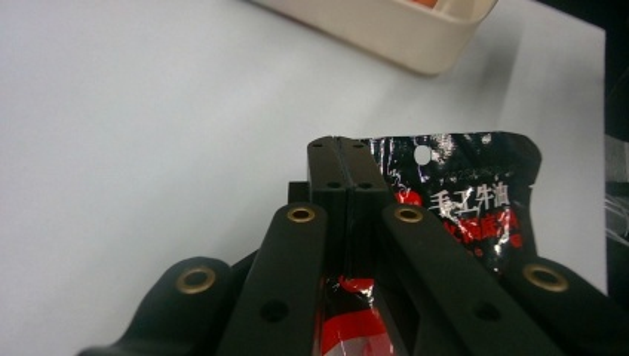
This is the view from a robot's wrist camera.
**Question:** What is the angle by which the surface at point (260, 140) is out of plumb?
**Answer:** 90°

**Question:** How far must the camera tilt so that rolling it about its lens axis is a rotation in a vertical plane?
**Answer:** 55°

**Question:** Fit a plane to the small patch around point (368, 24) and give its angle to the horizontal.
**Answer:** 79°

